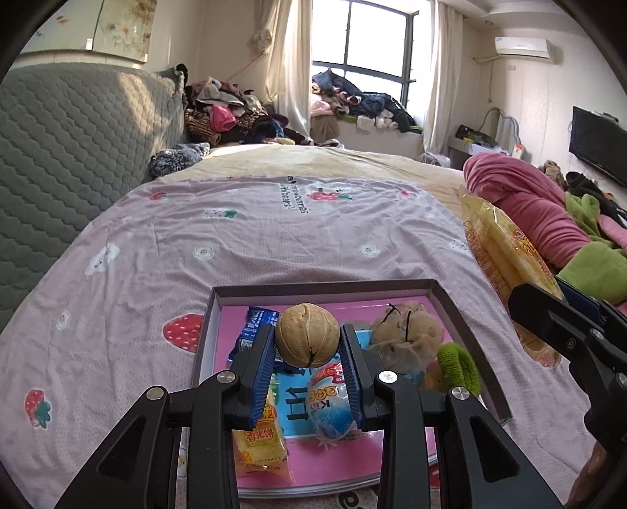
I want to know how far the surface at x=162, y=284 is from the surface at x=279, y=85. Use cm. 227.4 centimetres
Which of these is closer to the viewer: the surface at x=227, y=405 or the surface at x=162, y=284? the surface at x=227, y=405
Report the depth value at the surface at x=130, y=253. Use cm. 34.6 centimetres
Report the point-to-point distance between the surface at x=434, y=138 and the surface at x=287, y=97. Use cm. 169.0 centimetres
